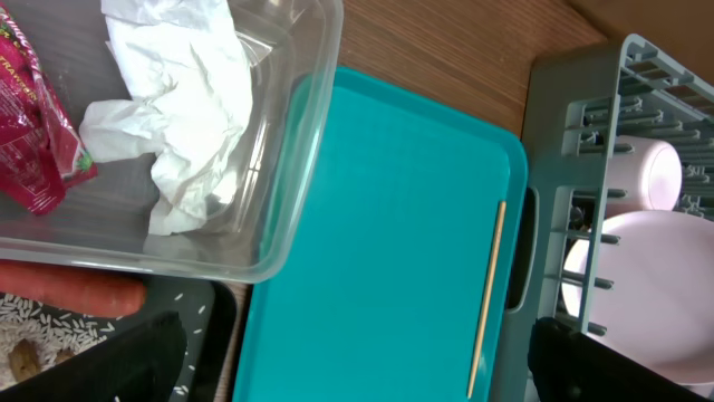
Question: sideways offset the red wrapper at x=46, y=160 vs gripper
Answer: 186 millimetres to the left

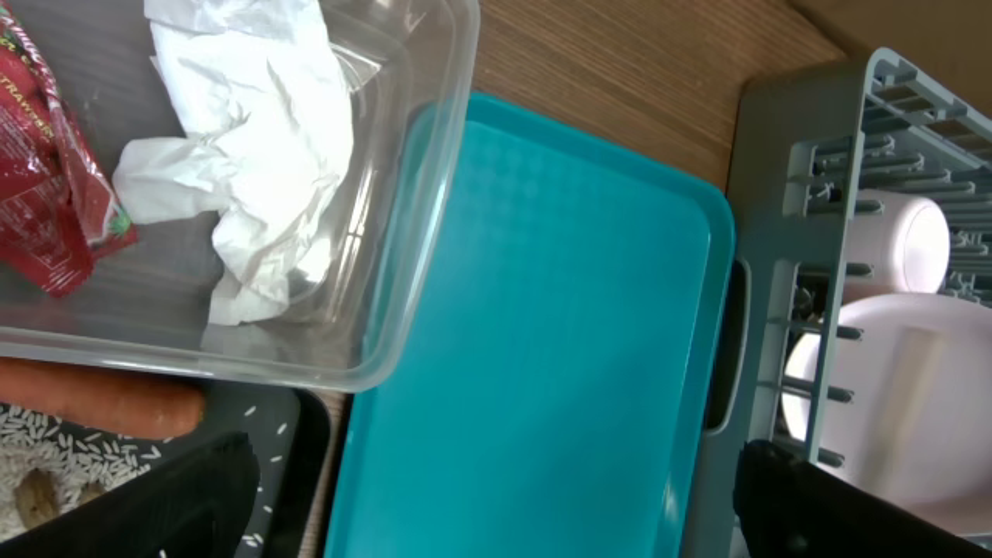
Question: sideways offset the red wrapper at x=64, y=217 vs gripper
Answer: 186 millimetres to the left

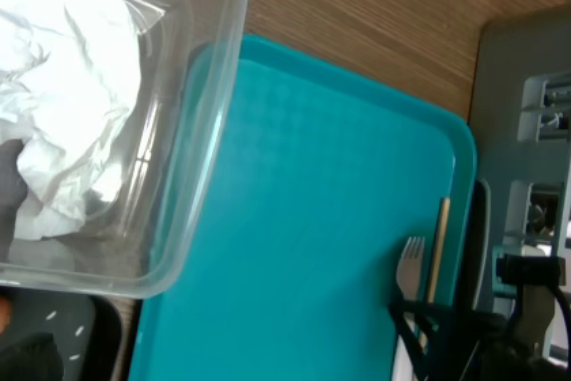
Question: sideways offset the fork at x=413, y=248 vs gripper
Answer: 137 millimetres to the right

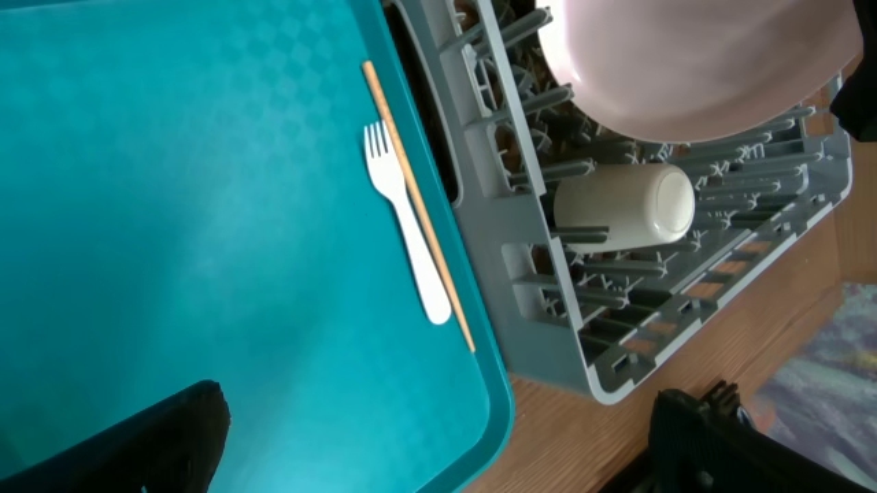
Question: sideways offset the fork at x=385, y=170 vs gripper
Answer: 39 millimetres to the left

